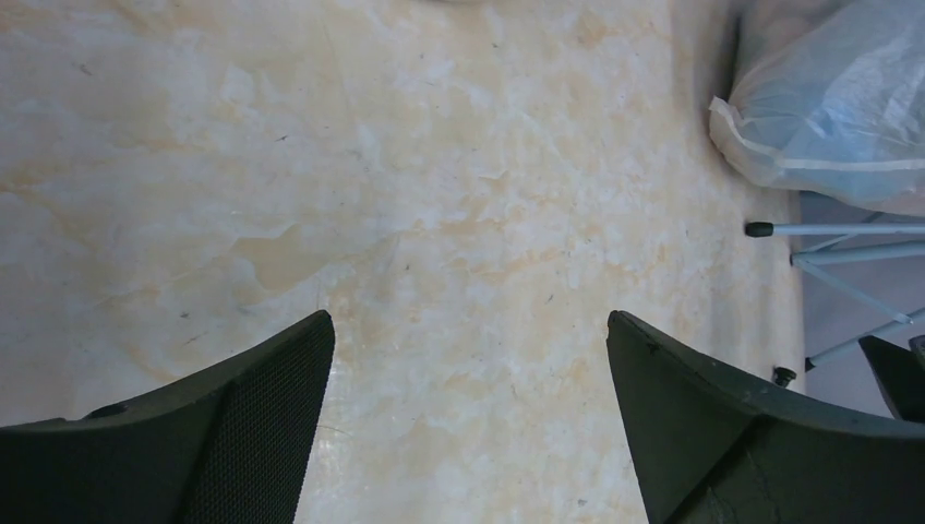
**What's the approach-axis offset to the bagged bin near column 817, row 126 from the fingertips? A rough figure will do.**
28 centimeters more.

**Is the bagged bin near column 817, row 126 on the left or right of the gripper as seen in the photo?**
Should be right.

